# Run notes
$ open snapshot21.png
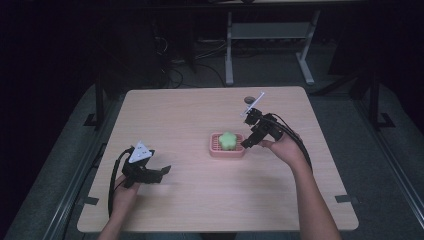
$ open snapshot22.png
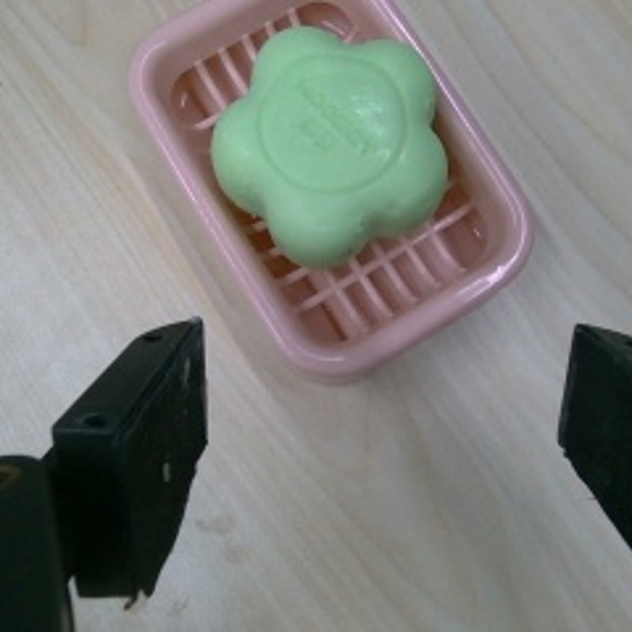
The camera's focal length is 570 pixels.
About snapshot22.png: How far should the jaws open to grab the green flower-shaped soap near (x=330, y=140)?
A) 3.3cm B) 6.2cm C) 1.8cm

B

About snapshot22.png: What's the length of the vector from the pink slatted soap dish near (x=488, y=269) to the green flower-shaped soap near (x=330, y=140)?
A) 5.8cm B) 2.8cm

A

